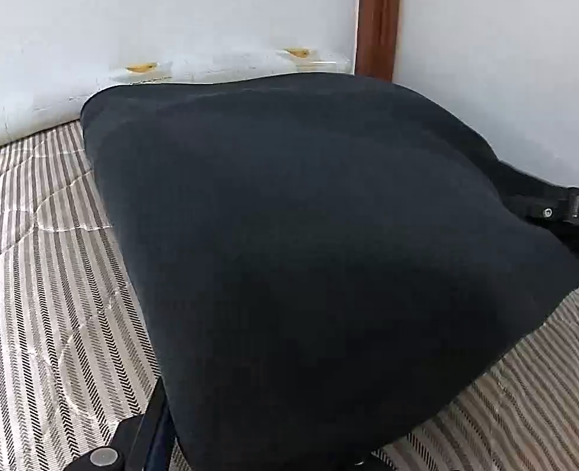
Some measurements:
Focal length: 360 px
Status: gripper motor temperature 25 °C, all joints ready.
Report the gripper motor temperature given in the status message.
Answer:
25 °C
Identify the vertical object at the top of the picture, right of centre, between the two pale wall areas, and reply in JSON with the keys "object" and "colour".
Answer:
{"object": "vertical strip, like a post or trim", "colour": "reddish-brown"}
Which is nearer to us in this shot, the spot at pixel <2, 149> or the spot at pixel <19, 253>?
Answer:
The spot at pixel <19, 253>
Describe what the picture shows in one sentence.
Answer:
A large piece of black fabric fills most of the view above a striped, quilted surface, with pale walls and a reddish-brown vertical strip behind it.
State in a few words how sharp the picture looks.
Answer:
Somewhat soft, with little fine detail
